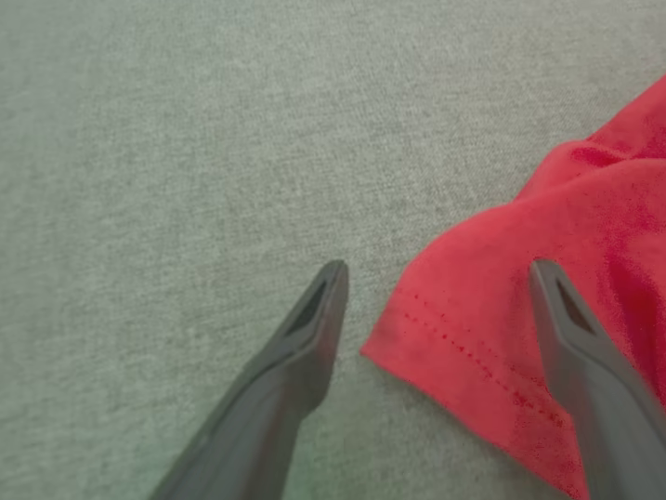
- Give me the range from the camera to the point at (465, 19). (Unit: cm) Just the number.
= 18.7
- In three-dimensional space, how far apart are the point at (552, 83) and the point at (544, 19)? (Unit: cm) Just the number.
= 4.7
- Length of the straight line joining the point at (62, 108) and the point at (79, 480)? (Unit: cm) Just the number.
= 12.7
